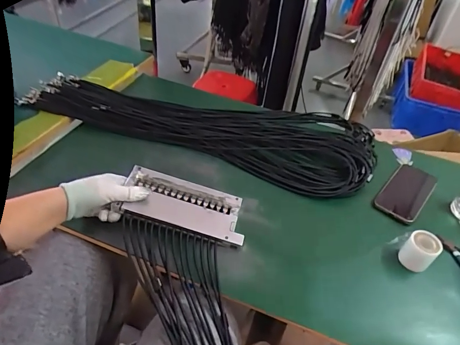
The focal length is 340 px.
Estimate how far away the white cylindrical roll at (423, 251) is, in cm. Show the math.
Opposite edges: (434, 234), (405, 268)
Physical span ≈ 7.3 cm
Span in the image = √((434 - 405)² + (268 - 234)²) = 45 px
Depth = focal length × physical span / span in the image = 340 × 7.3 / 45 = 55.2 cm
